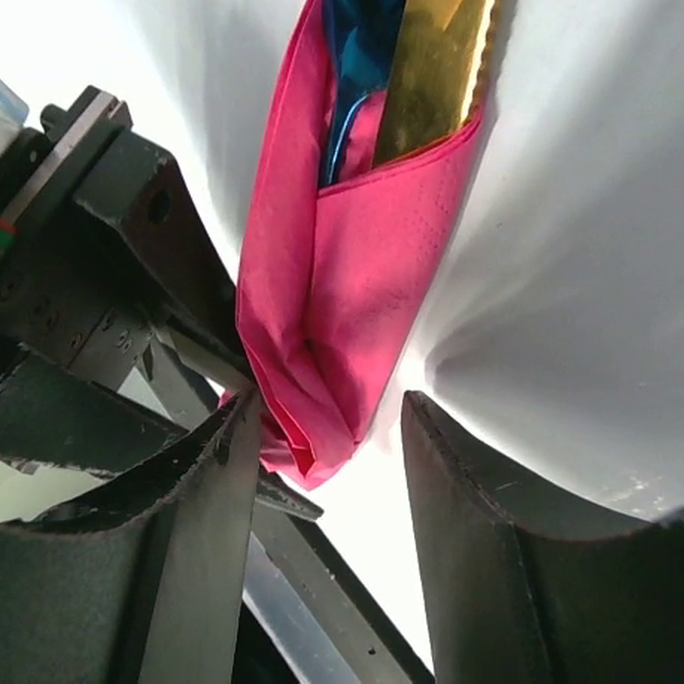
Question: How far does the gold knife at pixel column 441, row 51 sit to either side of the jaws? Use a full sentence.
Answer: The TCP must translate sideways to align with the gold knife at pixel column 441, row 51, by 2 centimeters to the right.

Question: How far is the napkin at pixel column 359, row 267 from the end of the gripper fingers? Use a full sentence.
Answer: Measured at the fingertips, my distance to the napkin at pixel column 359, row 267 is 3 centimeters.

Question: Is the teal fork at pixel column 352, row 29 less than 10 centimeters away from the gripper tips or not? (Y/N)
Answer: Y

